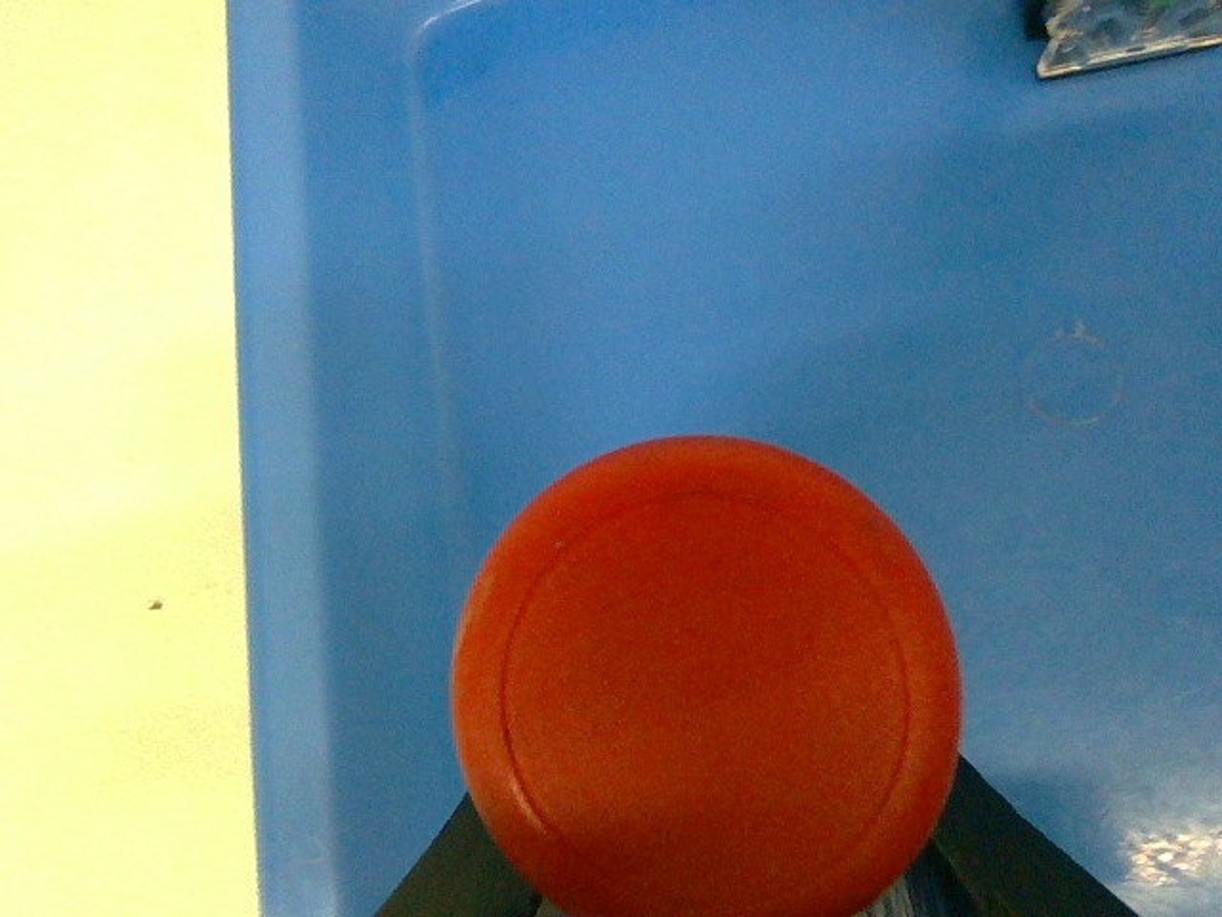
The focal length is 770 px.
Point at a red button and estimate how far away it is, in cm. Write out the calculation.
Pixel: (707, 669)
Endpoints: (453, 677), (957, 677)
Size in pixels = 957 - 453 = 504 px
Actual size ≈ 4.1 cm
Distance = focal length × actual size / size in pixels = 770 × 4.1 / 504 = 6.3 cm
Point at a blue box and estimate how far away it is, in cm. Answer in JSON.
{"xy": [548, 234], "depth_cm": 14.7}
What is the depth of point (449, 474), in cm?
13.7
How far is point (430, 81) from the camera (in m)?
0.156
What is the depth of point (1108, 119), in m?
0.135
